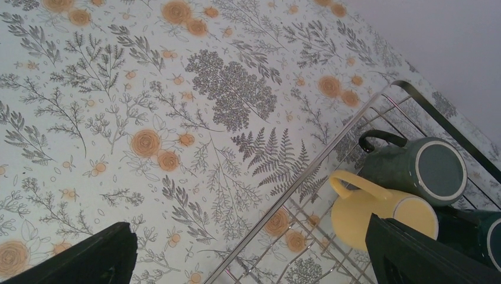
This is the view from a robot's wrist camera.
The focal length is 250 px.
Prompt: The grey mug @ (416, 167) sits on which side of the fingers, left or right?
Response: For the grey mug @ (416, 167), it's right.

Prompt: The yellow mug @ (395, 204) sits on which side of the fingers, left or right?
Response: For the yellow mug @ (395, 204), it's right.

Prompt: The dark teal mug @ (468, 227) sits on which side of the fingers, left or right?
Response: For the dark teal mug @ (468, 227), it's right.

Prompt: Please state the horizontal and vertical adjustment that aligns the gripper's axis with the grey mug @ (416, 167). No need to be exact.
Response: In the gripper's frame, pointing the fingers straight at the grey mug @ (416, 167) calls for a shift of 7 inches to the right and 3 inches down.

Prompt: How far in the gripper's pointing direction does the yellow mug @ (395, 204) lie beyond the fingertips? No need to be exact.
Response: About 6 inches, forward only.

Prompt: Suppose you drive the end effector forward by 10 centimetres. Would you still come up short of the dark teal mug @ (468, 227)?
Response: Yes.

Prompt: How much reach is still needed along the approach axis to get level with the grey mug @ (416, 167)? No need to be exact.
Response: 7 inches in the pointing direction.

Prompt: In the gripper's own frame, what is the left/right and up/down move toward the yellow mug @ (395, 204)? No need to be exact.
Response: Shift 6 inches to the right and 4 inches down.

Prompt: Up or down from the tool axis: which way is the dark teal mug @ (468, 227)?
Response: Shift down.

